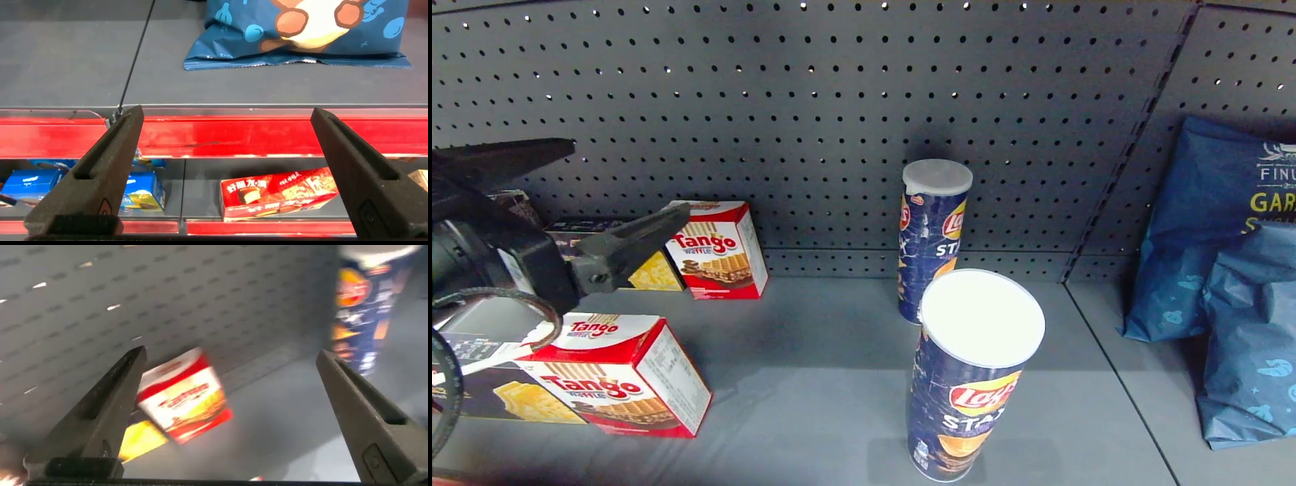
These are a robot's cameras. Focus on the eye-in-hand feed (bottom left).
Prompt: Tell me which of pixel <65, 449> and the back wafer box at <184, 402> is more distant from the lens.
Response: back wafer box at <184, 402>

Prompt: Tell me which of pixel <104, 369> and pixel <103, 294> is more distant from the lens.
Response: pixel <104, 369>

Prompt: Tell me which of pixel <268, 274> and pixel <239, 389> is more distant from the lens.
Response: pixel <239, 389>

